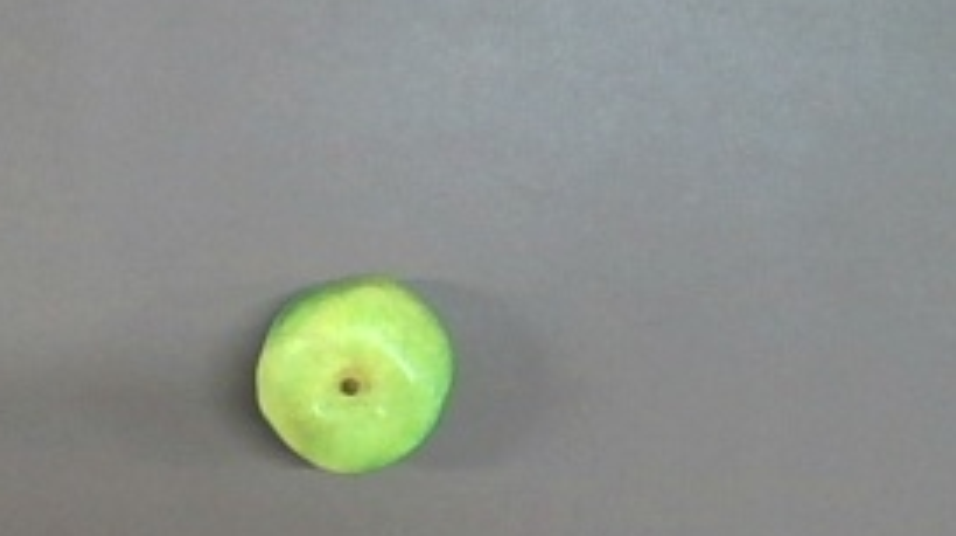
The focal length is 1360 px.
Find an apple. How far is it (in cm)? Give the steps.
Location: (358, 362)
Endpoints: (257, 374), (453, 374)
Span in pixels = 453 - 257 = 196 px
Physical span: about 7.6 cm
Distance = focal length * physical span / span in pixels = 1360 * 7.6 / 196 = 52.7 cm
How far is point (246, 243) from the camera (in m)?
0.58
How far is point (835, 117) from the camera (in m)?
0.55
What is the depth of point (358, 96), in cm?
56.2
